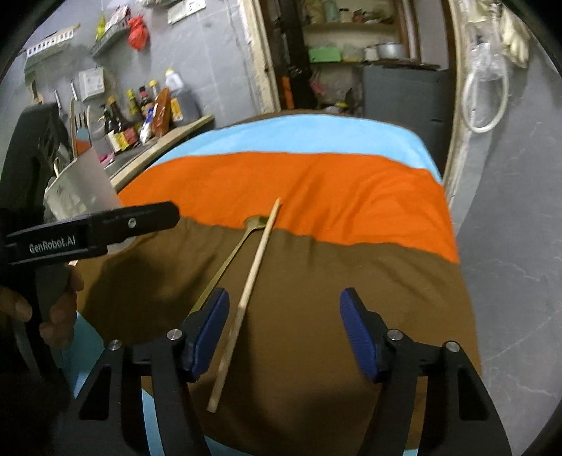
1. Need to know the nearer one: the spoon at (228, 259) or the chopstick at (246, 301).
It looks like the chopstick is nearer.
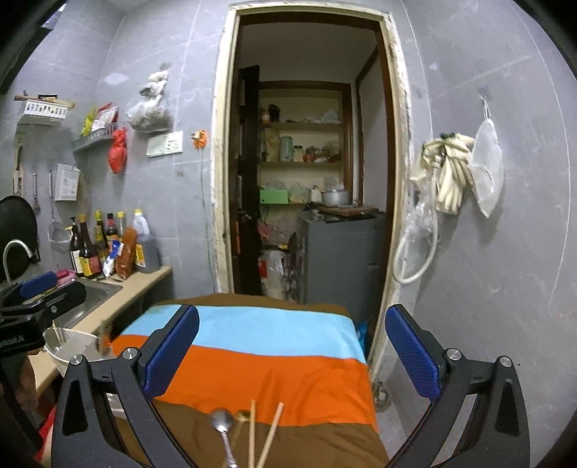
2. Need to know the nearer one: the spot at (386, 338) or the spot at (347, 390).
It looks like the spot at (347, 390) is nearer.
